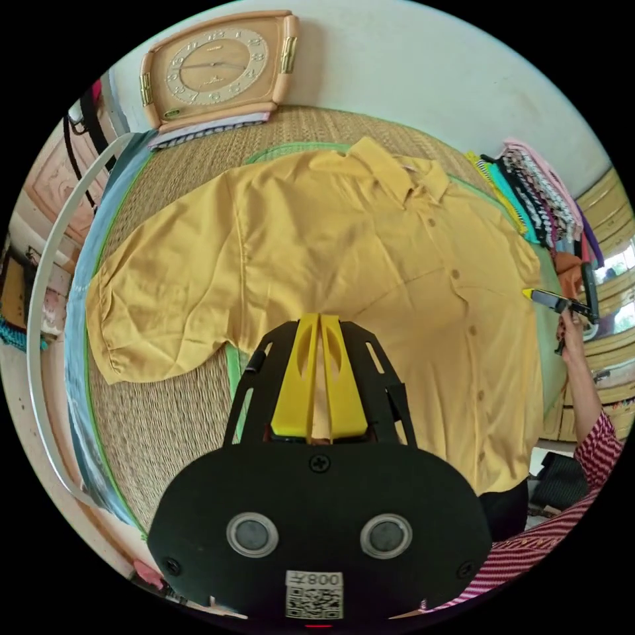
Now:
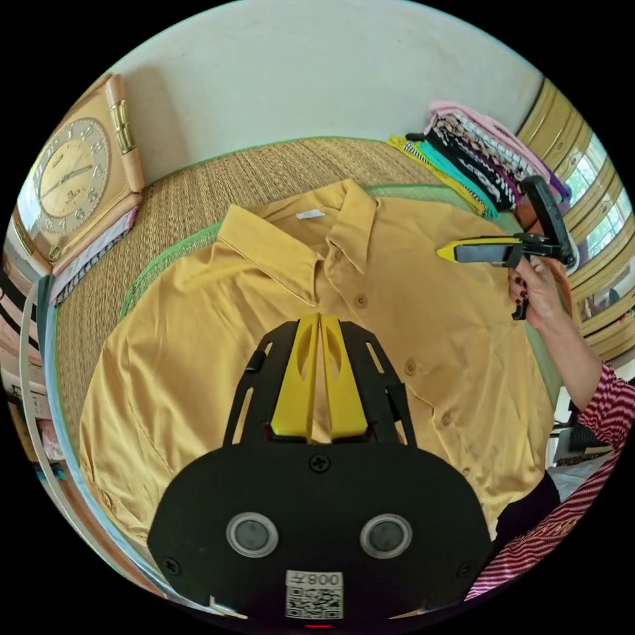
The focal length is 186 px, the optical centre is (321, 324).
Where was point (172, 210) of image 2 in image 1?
[304, 125]
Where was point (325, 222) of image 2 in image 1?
[415, 175]
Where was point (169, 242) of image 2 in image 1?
[303, 139]
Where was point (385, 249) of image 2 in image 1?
[449, 207]
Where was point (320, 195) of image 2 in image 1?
[415, 161]
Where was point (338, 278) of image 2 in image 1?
[419, 205]
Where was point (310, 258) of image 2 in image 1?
[407, 184]
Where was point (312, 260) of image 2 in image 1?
[408, 186]
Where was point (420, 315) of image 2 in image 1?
[464, 251]
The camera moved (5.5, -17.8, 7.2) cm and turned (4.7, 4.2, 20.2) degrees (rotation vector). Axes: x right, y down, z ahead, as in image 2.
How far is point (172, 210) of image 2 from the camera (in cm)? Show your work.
In image 1: (304, 125)
Lens distortion: too large to triangulate
Depth by eye: about 22.9 cm
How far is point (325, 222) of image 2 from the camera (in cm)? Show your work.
In image 1: (415, 175)
Lens distortion: too large to triangulate
Depth by eye: about 24.2 cm
